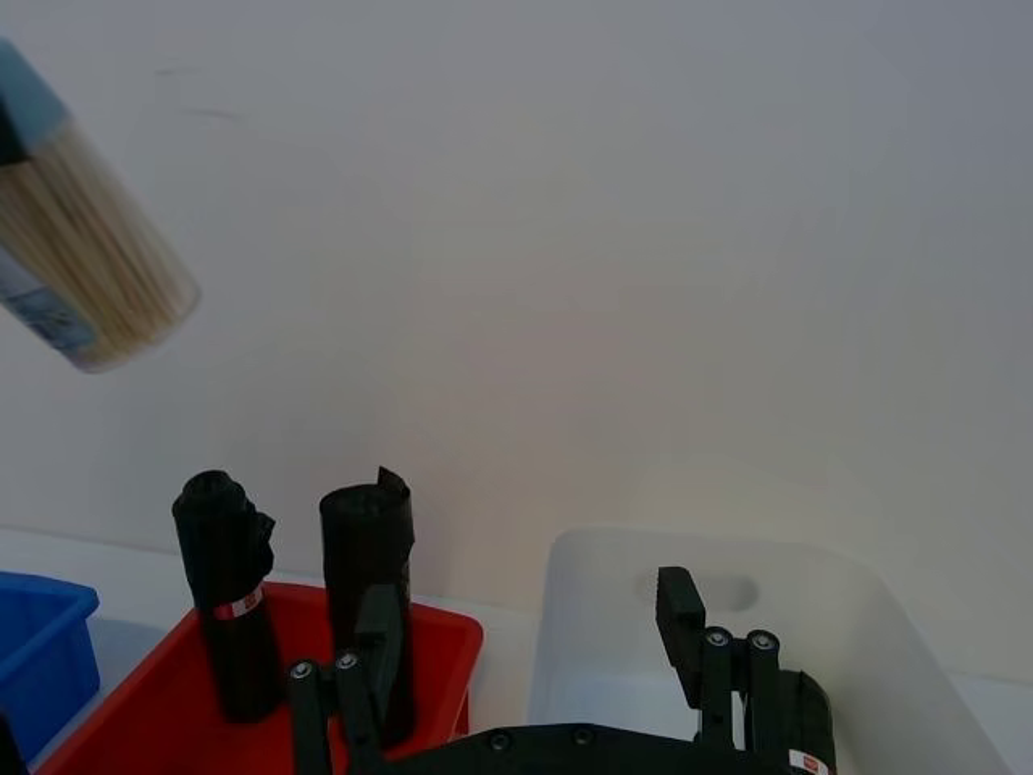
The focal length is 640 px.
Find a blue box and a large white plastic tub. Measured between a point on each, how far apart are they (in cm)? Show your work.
Blue box: pixel (49, 662), depth: about 37.1 cm
Large white plastic tub: pixel (604, 670), depth: about 43.1 cm
Gap across the image: about 33.7 cm
Depth gap = 43.1 - 37.1 = 6.0 cm
Straight-line distance = sqrt(gap across the image^2 + depth gap^2) = sqrt(33.7^2 + 6.0^2) = 34.2 cm
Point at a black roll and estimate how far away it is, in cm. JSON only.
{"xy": [220, 528], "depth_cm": 34.0}
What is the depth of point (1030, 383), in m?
0.37
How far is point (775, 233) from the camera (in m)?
0.36
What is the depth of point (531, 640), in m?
0.47
